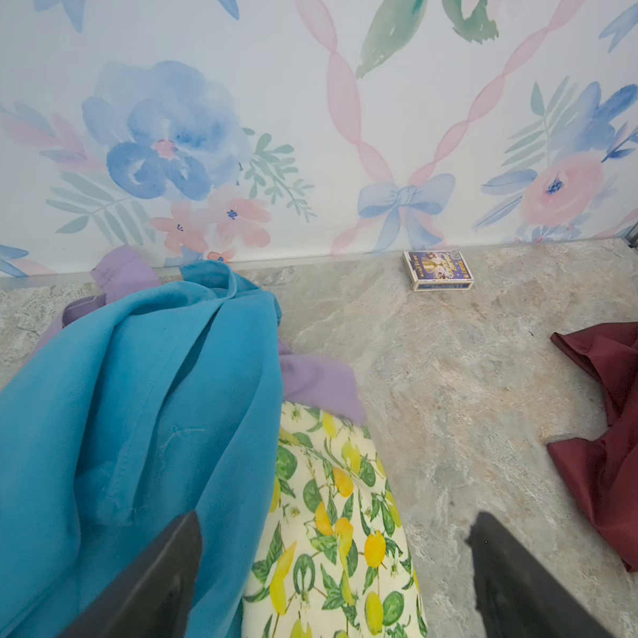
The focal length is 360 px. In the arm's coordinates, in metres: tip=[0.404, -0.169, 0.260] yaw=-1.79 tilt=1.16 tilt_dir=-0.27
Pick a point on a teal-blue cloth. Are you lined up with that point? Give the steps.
Teal-blue cloth: at (127, 433)
Where the gripper would land if lowered vertically: (300, 593)
Gap right in the image ≈ -0.101 m
Gap up in the image ≈ 0.064 m
Image right, in the arm's axes = (cos(yaw), sin(yaw)) = (cos(-1.79), sin(-1.79)) = (-0.217, -0.976)
Image up, in the arm's axes = (-sin(yaw), cos(yaw)) = (0.976, -0.217)
Move = gap right * image right + gap up * image up = -0.101 * (-0.217, -0.976) + 0.064 * (0.976, -0.217) = (0.084, 0.085) m
Goal = tip + move = (0.404, -0.169) + (0.084, 0.085) = (0.488, -0.084) m
Distance to move = sqrt(0.084^2 + 0.085^2) = 0.120 m
Lined up (within 0.02 m)? 0.120 >= 0.02, so no
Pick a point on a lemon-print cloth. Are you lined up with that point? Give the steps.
Lemon-print cloth: at (333, 583)
Where the gripper would land if lowered vertically: (300, 593)
Gap right in the image ≈ 0.022 m
Gap up in the image ≈ 0.007 m
Image right, in the arm's axes = (cos(yaw), sin(yaw)) = (cos(-1.79), sin(-1.79)) = (-0.217, -0.976)
Image up, in the arm's axes = (-sin(yaw), cos(yaw)) = (0.976, -0.217)
Move = gap right * image right + gap up * image up = 0.022 * (-0.217, -0.976) + 0.007 * (0.976, -0.217) = (0.002, -0.023) m
Goal = tip + move = (0.404, -0.169) + (0.002, -0.023) = (0.406, -0.192) m
Distance to move = sqrt(0.002^2 + (-0.023)^2) = 0.023 m
Lined up (within 0.02 m)? 0.023 >= 0.02, so no
